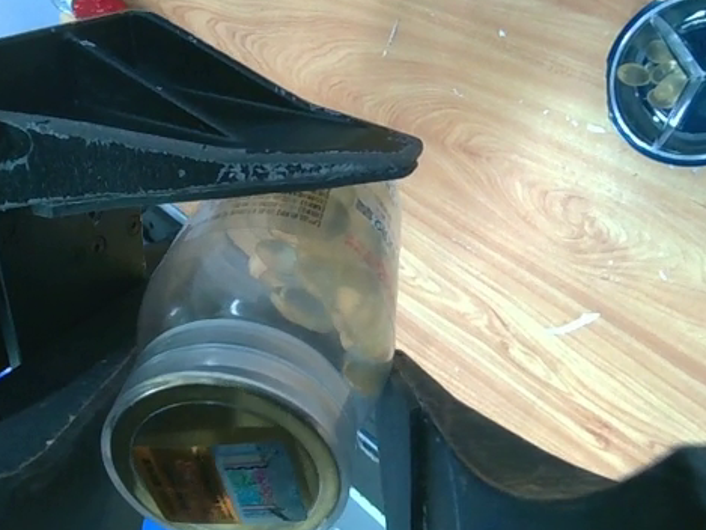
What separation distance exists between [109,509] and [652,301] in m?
0.302

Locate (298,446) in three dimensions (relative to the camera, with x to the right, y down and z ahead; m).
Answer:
(-0.009, 0.029, 0.101)

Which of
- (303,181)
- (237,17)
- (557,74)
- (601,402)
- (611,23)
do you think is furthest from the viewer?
(237,17)

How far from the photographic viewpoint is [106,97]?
138mm

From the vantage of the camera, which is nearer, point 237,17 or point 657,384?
point 657,384

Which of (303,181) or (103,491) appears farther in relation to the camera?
(303,181)

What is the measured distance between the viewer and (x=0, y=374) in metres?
0.156

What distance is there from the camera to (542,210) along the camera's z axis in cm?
36.1

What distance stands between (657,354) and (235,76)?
0.282 metres

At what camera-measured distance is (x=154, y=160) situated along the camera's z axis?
4.53 inches

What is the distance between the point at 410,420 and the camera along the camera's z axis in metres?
0.100

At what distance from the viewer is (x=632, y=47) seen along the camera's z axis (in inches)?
11.62

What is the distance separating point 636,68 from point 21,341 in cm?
27.4

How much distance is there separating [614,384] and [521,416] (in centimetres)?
6.5

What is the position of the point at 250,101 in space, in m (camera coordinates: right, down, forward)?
(-0.024, -0.037, 0.147)

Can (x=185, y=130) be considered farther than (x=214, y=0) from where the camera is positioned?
No

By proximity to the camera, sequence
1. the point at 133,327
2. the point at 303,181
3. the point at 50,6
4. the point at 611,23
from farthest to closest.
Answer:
the point at 50,6
the point at 611,23
the point at 133,327
the point at 303,181

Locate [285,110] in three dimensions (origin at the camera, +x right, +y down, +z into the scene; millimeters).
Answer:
(-15, -34, 144)

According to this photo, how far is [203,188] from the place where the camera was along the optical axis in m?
0.120

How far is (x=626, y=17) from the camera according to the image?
12.18 inches

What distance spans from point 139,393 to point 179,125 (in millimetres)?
59

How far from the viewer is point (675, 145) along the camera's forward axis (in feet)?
0.973

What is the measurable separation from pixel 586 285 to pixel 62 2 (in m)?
0.464
